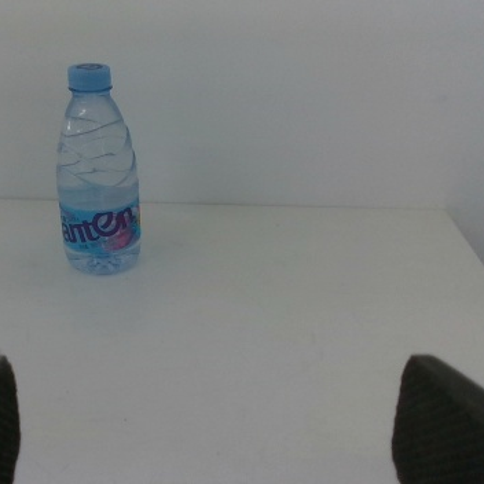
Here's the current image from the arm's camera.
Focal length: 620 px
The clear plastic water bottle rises 6.3 in from the table.
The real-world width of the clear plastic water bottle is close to 2.4 in.
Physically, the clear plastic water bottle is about 6.6 in in length.
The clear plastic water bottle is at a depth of 19.0 in.
